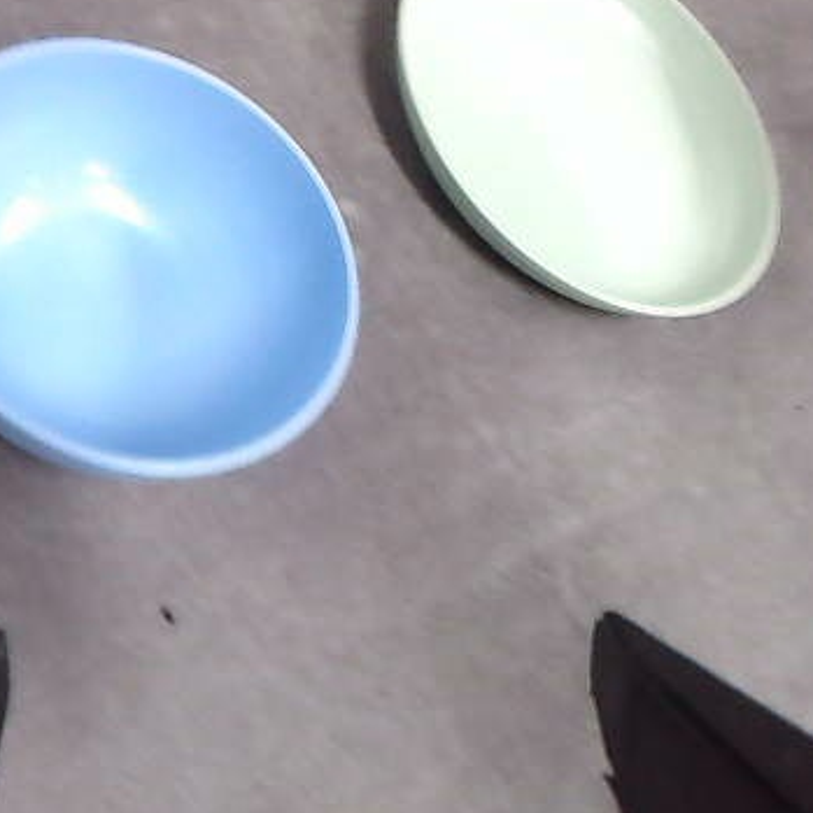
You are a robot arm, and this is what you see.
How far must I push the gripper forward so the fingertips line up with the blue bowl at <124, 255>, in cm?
roughly 24.2 cm
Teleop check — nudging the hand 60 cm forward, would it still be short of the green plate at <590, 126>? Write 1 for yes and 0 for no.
0
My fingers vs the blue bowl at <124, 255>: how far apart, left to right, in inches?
left by 2.4 in
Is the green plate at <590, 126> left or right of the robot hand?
right
